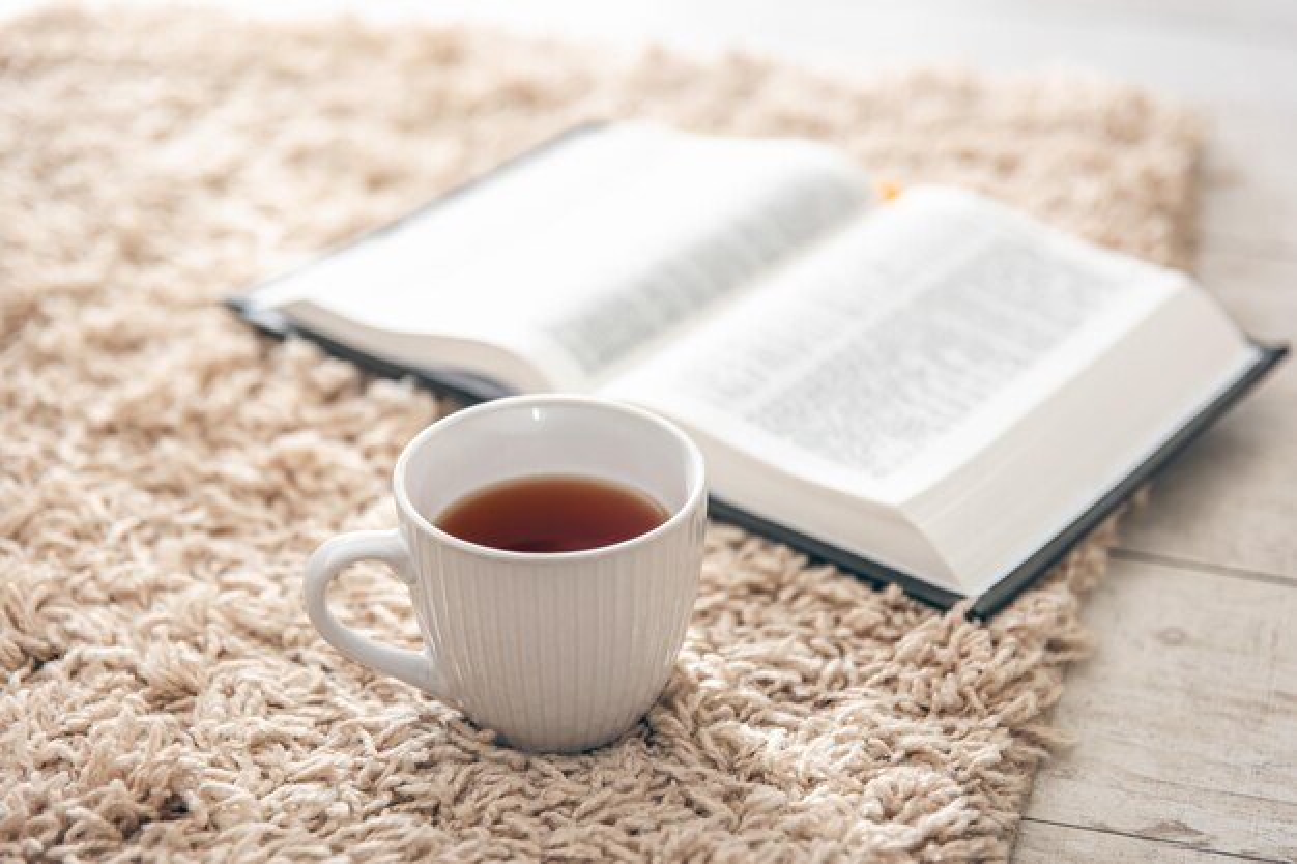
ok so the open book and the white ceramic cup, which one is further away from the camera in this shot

the open book

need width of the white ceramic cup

approx. 102 mm

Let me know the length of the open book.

approx. 348 mm

